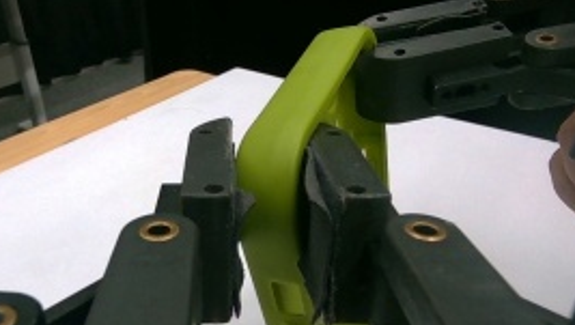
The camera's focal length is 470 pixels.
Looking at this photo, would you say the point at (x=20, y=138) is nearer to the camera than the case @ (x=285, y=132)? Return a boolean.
False
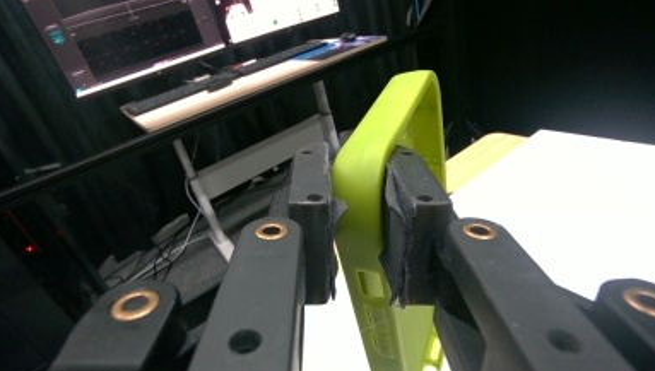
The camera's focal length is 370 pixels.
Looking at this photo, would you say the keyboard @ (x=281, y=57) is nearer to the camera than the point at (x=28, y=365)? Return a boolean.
False
